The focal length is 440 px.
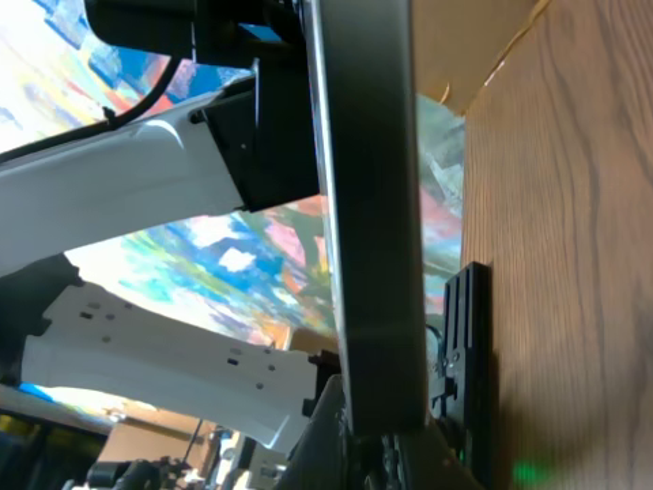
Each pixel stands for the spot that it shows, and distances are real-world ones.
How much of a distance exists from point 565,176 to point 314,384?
29.7cm

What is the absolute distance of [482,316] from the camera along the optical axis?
0.439 metres

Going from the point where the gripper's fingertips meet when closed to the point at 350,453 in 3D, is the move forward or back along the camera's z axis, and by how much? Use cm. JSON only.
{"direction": "back", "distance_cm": 2.8}

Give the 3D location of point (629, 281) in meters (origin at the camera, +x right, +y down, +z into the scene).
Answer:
(0.210, 0.025, 0.291)

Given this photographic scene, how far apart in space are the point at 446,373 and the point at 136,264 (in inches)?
49.45

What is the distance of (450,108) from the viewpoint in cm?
73.4

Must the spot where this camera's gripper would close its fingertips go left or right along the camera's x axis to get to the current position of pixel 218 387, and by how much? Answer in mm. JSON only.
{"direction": "left", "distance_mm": 82}

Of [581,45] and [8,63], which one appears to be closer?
[581,45]

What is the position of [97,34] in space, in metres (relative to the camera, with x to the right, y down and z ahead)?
(-0.102, -0.094, 0.202)

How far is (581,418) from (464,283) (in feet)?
0.654

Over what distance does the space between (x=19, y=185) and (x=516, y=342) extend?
379 mm

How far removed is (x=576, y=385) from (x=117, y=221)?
1.041 feet

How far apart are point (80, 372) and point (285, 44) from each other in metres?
0.247

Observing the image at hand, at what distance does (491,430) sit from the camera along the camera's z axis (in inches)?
14.80

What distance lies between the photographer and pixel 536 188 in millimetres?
439

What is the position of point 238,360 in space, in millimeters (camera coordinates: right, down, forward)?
(-65, 85, 334)

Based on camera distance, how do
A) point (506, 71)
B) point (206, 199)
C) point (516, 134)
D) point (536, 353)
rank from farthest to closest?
1. point (506, 71)
2. point (516, 134)
3. point (536, 353)
4. point (206, 199)

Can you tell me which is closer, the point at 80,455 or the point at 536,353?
the point at 536,353

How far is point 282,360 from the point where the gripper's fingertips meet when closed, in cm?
26.1

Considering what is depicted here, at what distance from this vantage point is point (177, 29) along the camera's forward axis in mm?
200

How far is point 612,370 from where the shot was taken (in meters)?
0.279

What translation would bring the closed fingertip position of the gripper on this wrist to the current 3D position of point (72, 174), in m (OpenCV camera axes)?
(-0.134, -0.070, 0.136)

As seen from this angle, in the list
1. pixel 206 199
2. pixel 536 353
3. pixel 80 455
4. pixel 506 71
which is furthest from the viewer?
pixel 80 455

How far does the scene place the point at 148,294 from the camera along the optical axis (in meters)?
1.606

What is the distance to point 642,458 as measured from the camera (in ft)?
0.786

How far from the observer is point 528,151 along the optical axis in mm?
479
